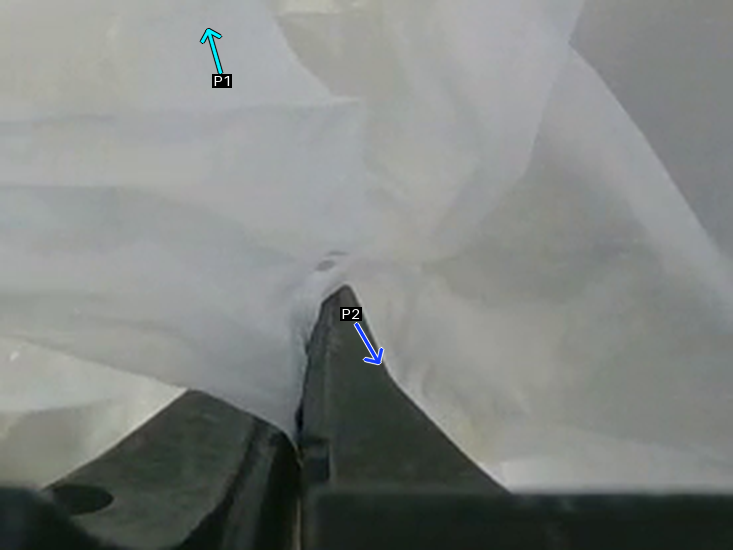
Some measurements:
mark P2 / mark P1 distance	9 centimetres
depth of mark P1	18 centimetres
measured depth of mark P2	11 centimetres
